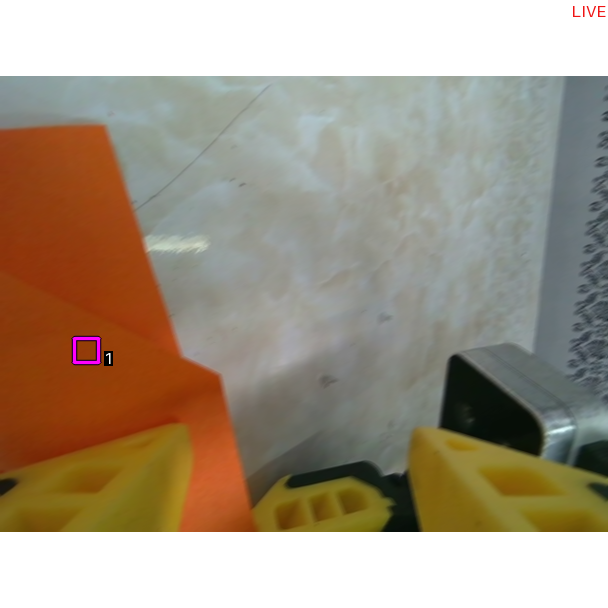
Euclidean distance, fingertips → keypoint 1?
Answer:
Measured from the fingertips, keypoint 1 is 54 millimeters away.
